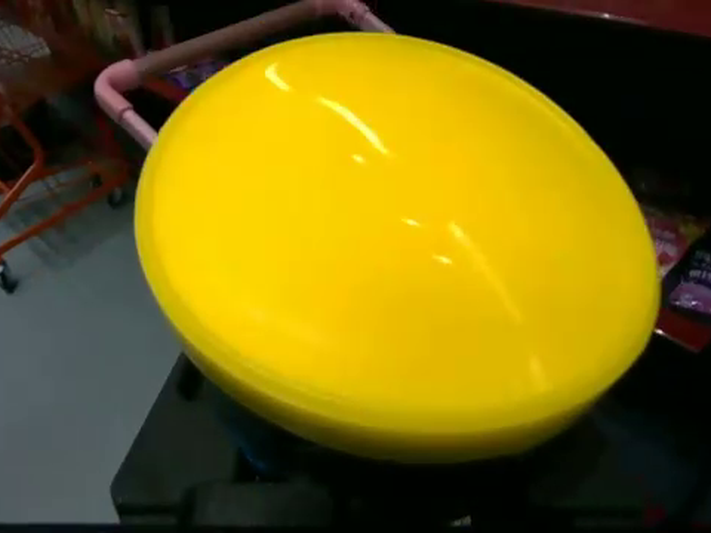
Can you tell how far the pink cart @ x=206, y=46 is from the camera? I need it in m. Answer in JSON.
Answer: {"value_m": 0.60}
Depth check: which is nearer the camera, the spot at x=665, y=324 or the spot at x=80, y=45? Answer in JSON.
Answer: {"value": "spot at x=665, y=324"}
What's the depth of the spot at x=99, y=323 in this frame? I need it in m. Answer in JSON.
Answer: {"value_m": 1.37}
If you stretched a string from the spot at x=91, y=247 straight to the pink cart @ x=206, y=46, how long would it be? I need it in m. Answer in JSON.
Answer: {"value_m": 1.21}
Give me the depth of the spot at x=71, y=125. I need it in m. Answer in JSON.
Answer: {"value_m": 2.03}
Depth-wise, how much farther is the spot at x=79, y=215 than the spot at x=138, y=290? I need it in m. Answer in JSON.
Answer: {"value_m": 0.22}
